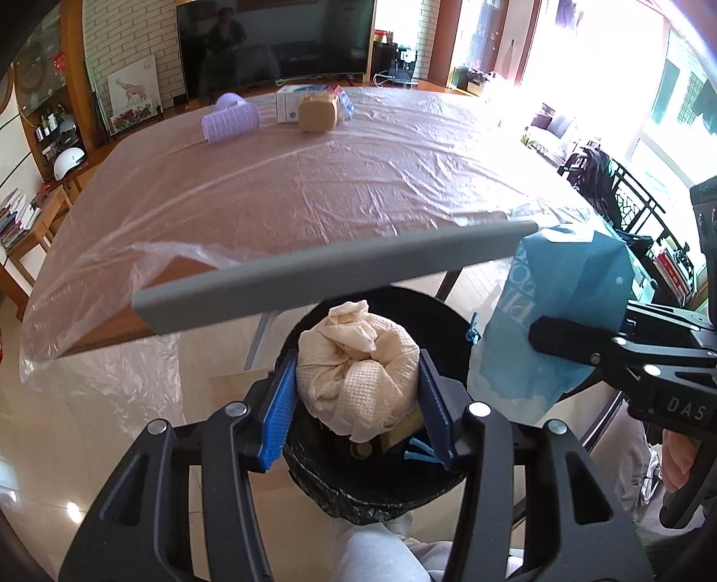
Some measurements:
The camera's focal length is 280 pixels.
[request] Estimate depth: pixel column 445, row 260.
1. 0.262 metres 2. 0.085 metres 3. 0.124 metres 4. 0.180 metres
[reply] 4
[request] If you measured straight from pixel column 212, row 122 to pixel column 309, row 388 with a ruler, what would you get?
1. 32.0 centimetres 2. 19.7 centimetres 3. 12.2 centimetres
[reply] 1
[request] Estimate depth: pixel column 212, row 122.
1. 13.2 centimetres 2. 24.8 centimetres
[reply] 2
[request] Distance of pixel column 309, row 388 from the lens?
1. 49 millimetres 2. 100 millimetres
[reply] 2
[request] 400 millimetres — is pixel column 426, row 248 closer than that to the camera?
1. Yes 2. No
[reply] 1
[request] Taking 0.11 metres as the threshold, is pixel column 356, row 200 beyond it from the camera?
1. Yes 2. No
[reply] 1
